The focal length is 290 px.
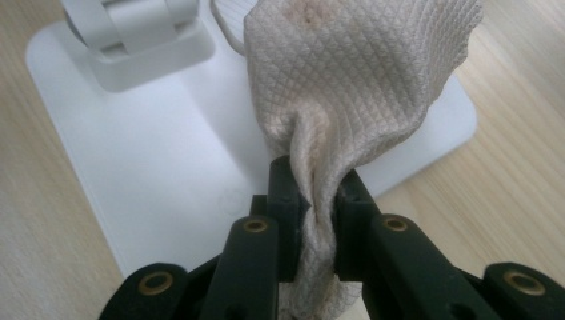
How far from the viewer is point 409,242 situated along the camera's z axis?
0.062 metres

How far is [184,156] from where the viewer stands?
0.112 meters

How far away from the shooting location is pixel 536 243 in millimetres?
143

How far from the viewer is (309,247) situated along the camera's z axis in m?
0.077

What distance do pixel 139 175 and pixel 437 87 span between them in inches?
4.23

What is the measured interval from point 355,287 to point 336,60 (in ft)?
0.217

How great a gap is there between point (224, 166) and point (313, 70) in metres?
0.054

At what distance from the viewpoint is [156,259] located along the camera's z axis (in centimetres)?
10.2

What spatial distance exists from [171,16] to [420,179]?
0.128 meters

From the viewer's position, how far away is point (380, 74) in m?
0.076

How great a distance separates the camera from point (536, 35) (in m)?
0.184

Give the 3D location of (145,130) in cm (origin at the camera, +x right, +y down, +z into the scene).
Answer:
(-5.2, -1.2, 11.1)

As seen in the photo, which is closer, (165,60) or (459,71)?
(165,60)

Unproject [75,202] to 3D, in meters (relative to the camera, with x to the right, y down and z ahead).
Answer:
(-0.082, 0.017, 0.114)

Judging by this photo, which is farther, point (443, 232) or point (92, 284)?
point (443, 232)

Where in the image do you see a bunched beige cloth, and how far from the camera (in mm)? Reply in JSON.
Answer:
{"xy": [360, 74], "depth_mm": 78}

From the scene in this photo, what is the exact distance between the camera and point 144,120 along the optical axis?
11.2cm

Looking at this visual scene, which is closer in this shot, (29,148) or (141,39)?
(141,39)
